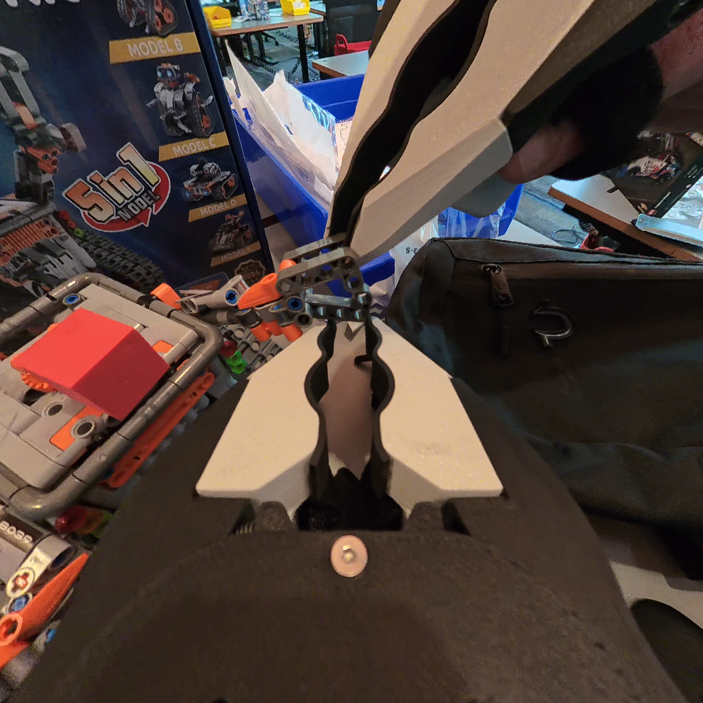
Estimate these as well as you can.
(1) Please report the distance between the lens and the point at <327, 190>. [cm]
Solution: 24.7
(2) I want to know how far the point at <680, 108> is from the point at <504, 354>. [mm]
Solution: 136
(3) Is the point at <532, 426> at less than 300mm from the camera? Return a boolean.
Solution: true
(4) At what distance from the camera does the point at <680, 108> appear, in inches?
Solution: 4.0
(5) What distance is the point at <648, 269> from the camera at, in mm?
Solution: 206
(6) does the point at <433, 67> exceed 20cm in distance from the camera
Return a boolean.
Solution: false
